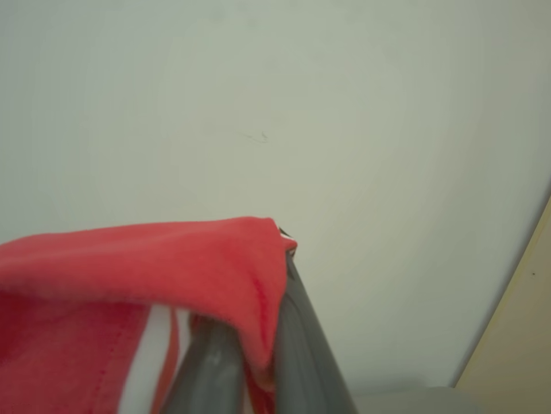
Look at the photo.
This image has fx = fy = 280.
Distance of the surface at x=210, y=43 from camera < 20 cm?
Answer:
no
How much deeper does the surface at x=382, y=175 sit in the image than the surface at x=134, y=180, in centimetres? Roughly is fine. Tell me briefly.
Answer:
9 cm.
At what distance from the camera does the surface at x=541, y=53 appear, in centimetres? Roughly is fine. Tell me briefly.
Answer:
53 cm.
